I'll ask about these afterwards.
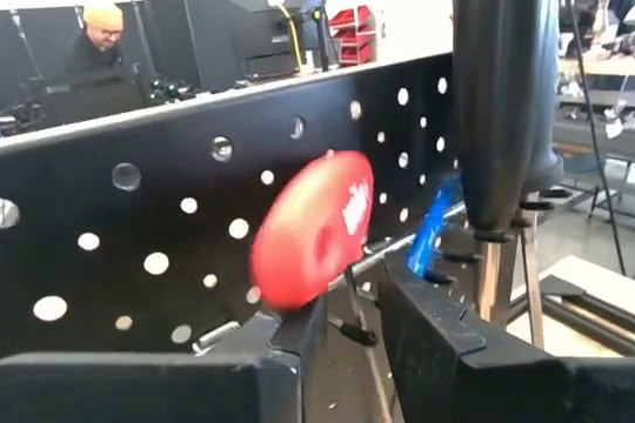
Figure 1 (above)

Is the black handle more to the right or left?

Right.

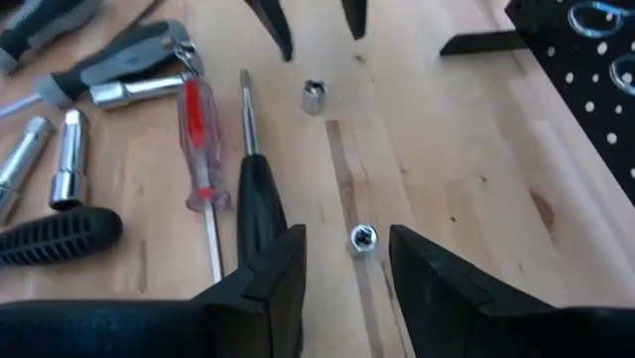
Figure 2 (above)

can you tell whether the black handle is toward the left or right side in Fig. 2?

Left.

